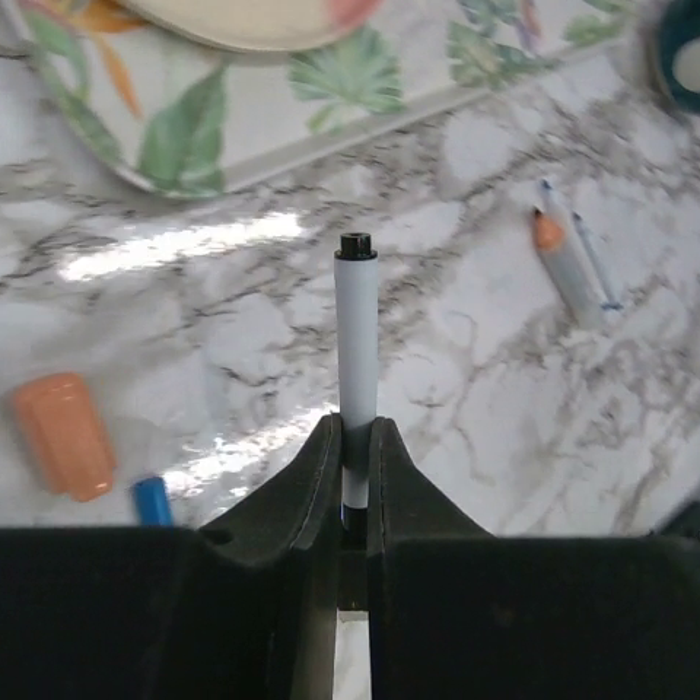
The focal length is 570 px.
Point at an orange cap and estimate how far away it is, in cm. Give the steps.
Location: (63, 433)
Edges: (39, 378), (93, 499)
Size in pixels = √((93 − 39)² + (499 − 378)²) = 133 px
Actual size ≈ 4.7 cm
Depth = focal length × actual size / size in pixels = 570 × 4.7 / 133 = 20.1 cm
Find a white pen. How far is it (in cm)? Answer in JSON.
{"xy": [356, 336], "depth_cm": 12.6}
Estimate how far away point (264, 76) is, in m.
0.257
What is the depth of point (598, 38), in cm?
43.5
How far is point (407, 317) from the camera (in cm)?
31.9
